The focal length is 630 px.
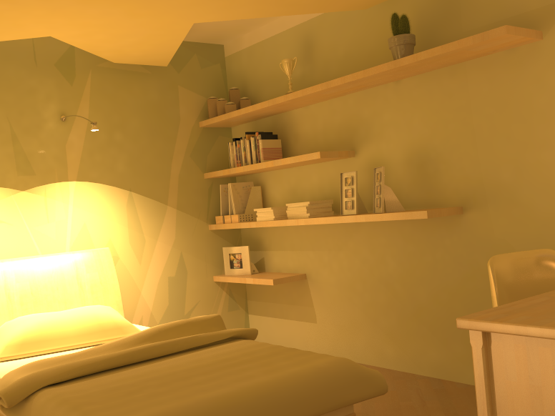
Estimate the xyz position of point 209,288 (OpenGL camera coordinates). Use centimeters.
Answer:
(-52, -62, -487)

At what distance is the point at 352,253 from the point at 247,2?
1708 millimetres

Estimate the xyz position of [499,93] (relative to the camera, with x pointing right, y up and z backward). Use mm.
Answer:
(1115, 573, -3246)

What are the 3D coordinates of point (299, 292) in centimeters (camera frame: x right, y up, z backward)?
(16, -61, -458)

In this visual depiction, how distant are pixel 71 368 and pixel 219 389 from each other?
2.30 feet

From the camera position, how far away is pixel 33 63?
4.13 meters

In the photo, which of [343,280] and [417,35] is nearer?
[417,35]

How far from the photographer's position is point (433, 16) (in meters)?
3.52

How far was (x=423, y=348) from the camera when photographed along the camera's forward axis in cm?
374

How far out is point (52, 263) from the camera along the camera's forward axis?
404 centimetres

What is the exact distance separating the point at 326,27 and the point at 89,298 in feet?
7.71

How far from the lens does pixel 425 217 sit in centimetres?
328

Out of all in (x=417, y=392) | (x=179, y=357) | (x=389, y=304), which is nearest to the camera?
(x=179, y=357)

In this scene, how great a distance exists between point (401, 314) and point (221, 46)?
2.58 metres

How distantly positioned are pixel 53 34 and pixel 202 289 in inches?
85.4

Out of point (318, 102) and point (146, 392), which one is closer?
point (146, 392)

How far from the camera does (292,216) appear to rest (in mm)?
4217

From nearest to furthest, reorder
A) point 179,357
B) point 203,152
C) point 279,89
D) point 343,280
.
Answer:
point 179,357
point 343,280
point 279,89
point 203,152

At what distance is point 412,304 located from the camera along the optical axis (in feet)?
12.4

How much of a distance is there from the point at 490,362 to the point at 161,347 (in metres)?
1.61

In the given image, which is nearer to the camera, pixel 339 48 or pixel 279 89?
pixel 339 48

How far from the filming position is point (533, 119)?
3.12 metres

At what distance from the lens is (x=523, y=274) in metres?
2.66
